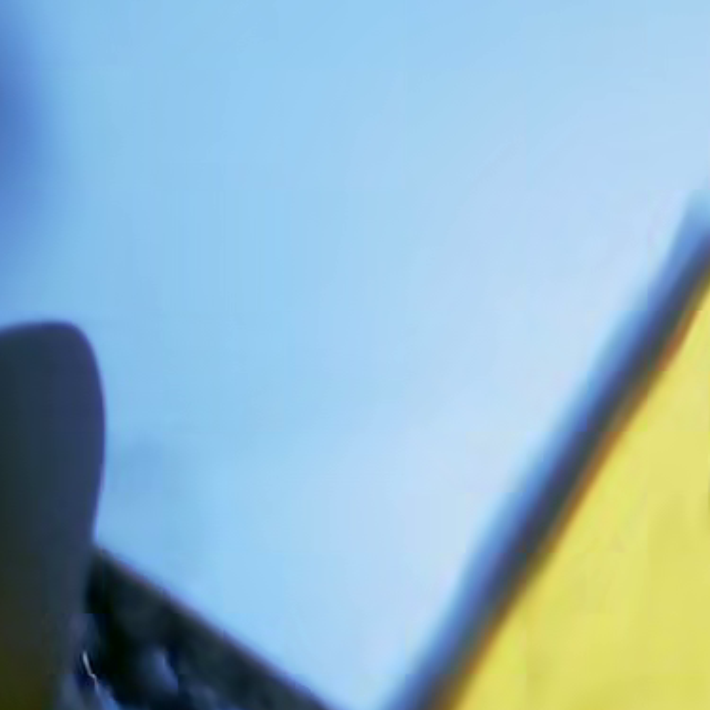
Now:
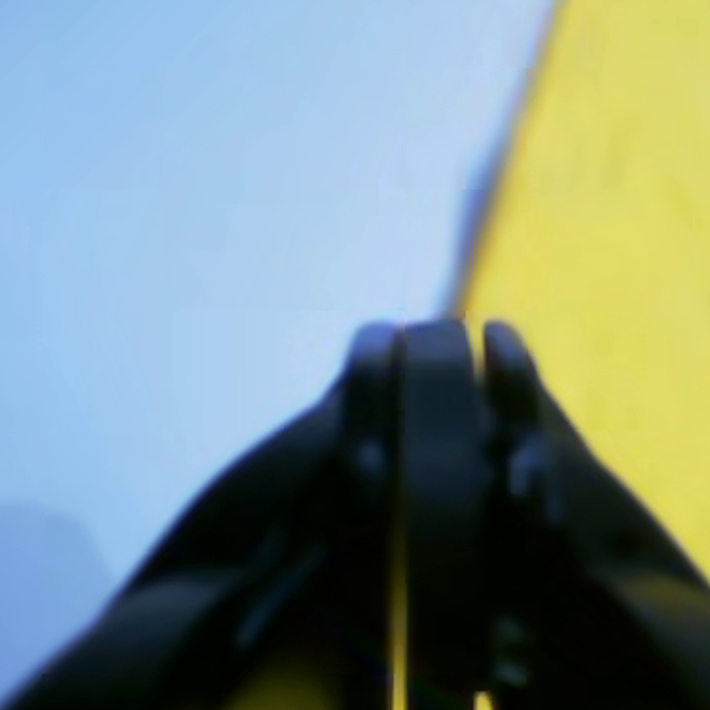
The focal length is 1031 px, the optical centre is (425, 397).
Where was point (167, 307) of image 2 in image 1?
out of view
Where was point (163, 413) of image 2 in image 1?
out of view
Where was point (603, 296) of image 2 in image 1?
out of view
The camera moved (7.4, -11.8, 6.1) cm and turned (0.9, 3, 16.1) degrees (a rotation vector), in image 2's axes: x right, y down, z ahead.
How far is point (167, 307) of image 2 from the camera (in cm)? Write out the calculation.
In image 1: out of view, so can't triangulate
Depth ≈ 19.5 cm
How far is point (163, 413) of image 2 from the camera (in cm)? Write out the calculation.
In image 1: out of view, so can't triangulate
Depth ≈ 19.0 cm
